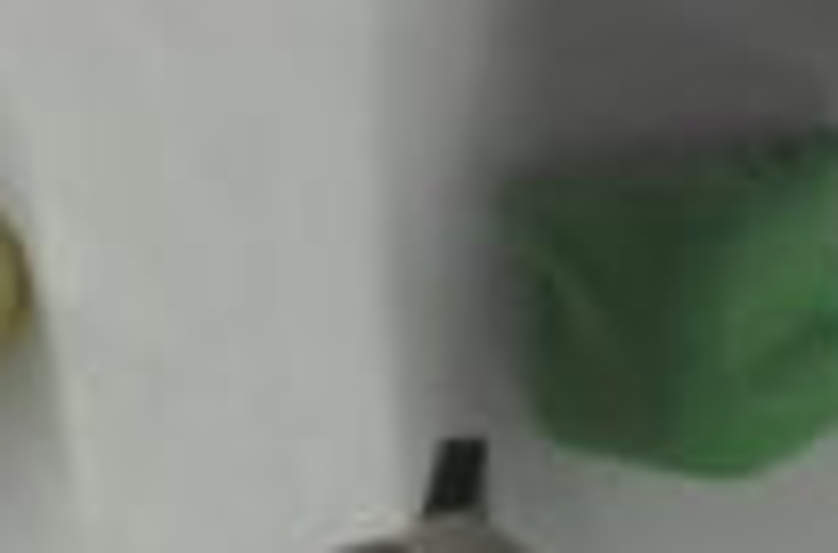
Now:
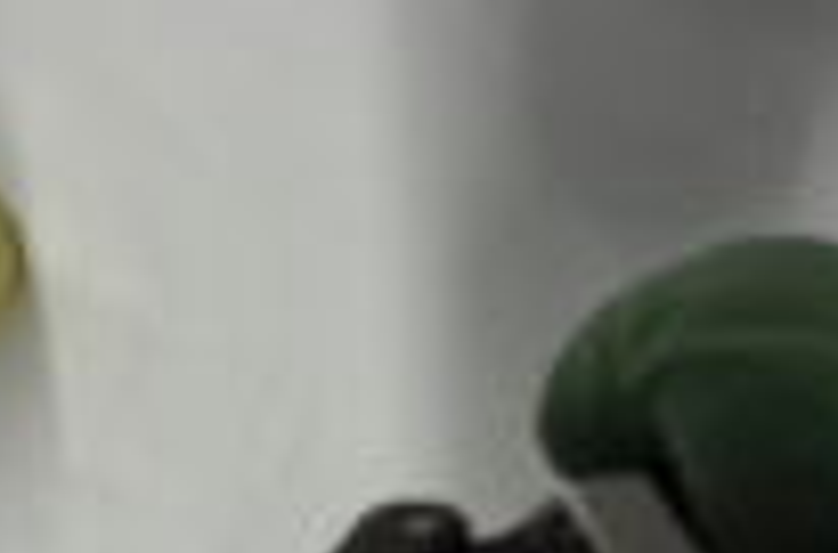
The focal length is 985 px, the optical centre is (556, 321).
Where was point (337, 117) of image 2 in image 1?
[386, 118]
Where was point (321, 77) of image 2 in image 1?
[367, 72]
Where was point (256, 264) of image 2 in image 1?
[292, 287]
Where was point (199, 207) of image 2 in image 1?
[227, 222]
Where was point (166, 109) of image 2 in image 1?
[190, 111]
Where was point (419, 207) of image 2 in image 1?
[478, 220]
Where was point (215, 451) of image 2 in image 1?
[245, 499]
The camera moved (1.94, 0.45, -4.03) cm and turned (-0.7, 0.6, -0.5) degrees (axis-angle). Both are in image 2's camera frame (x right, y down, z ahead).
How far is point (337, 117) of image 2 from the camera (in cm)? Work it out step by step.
Same point in image 1: (386, 118)
Lens distortion: small
Corrected for the turn = (386, 118) rotated by (0.7, -0.6, 0.5) degrees = (377, 104)
Shift in x = 377 − 337 = 40 px
Pixels from centre = 377 − 556 = -179 px
Depth = (focal length × move right − pixels from centre × move ahead) ÷ shift = (985 × 1.94 − (-179) × (-4.03)) ÷ 40 = (1910.9 − 721.37) ÷ 40 = 1189.53 ÷ 40 = 29.7 cm
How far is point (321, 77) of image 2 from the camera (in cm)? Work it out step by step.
Same point in image 1: (367, 72)
Lens distortion: small
Corrected for the turn = (367, 72) rotated by (0.7, -0.6, 0.5) degrees = (358, 57)
Shift in x = 358 − 321 = 37 px
Pixels from centre = 358 − 556 = -198 px
Depth = (focal length × move right − pixels from centre × move ahead) ÷ shift = (985 × 1.94 − (-198) × (-4.03)) ÷ 37 = (1910.9 − 797.94) ÷ 37 = 1112.96 ÷ 37 = 30.1 cm
